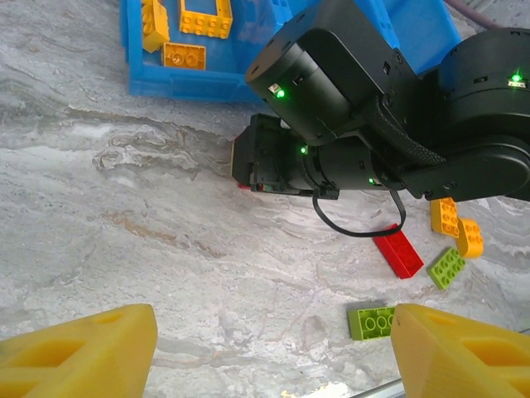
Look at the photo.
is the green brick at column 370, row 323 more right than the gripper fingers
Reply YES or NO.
YES.
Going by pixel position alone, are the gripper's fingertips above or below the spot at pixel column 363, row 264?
Below.
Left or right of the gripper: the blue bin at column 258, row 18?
Left.
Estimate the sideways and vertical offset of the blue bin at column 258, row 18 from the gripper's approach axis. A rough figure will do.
0.02 metres left / 0.10 metres up.
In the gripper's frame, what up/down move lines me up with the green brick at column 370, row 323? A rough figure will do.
0.21 metres down.
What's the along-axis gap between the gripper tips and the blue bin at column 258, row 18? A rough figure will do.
0.35 metres.
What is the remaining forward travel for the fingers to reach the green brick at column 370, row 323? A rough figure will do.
0.20 metres.
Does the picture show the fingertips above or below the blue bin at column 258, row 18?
Below.
